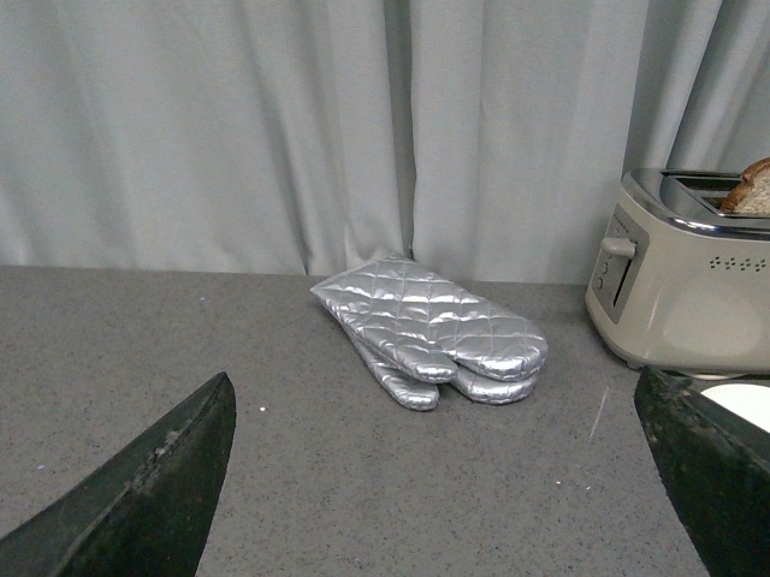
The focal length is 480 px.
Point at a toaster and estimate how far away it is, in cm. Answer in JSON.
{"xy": [677, 295], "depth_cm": 47.1}
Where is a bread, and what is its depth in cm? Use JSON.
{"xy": [750, 197], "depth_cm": 47.0}
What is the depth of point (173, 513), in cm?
7.4
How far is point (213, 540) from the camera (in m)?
0.362
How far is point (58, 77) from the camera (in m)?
0.563
